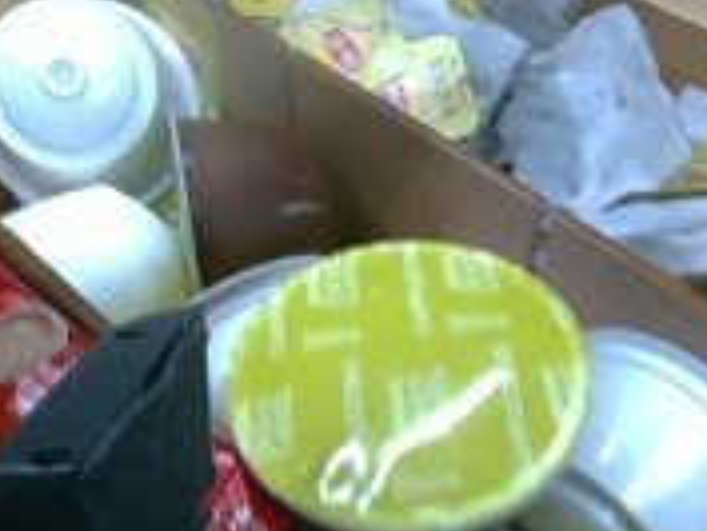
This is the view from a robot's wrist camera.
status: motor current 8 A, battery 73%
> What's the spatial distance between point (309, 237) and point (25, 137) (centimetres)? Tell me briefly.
roughly 6.4 centimeters
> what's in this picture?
it's a close-up of a wooden box with compartments holding coffee capsules, some yellow packets and crumpled greyish wrappers, with a dark gripper part at the lower left.
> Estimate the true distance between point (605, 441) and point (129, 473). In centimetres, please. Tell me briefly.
I get 10.0 centimeters.
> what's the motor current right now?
the motor current is 8 A.
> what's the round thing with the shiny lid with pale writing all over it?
it looks like a coffee capsule with a yellow-green foil lid.
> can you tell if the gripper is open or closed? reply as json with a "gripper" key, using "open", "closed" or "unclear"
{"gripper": "unclear"}
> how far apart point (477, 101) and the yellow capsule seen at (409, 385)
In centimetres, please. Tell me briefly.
About 10.0 centimeters apart.
